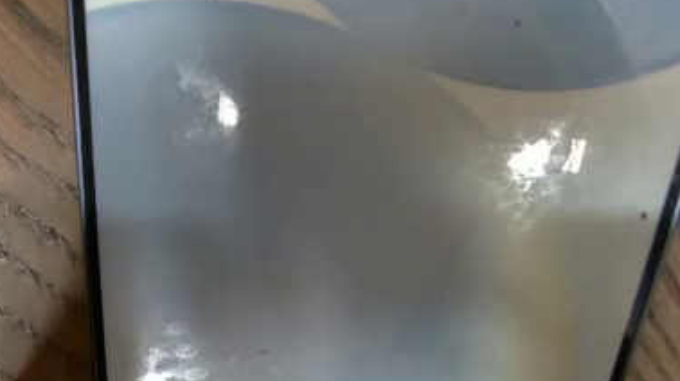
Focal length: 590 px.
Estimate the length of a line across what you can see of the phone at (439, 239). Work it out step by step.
Real size ≈ 8.4 cm
Edge pixels: (85, 239), (668, 239)
Apparent size = 668 − 85 = 583 px
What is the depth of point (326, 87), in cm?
7.4
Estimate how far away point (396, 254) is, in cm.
8.2
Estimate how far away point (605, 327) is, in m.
0.086
